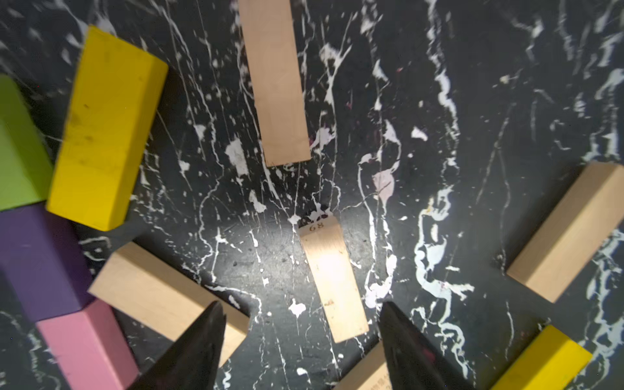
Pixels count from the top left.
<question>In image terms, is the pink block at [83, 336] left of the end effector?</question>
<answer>Yes.</answer>
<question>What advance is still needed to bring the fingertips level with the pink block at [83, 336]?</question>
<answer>Approx. 1.7 cm.</answer>
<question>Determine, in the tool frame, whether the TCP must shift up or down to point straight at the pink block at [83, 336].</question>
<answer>Down.</answer>
